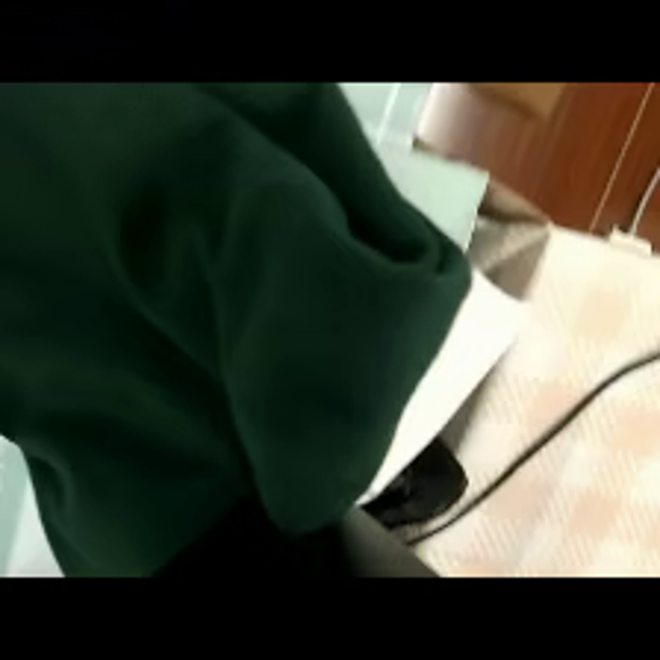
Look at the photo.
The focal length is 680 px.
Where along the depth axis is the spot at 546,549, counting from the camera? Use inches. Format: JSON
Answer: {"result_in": 21}
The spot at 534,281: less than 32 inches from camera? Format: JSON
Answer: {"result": true}
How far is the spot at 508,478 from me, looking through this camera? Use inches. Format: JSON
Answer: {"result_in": 20}
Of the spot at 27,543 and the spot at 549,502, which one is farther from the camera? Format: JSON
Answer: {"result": "spot at 549,502"}
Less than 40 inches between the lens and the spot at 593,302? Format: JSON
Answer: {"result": true}
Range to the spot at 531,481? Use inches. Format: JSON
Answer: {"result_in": 20}
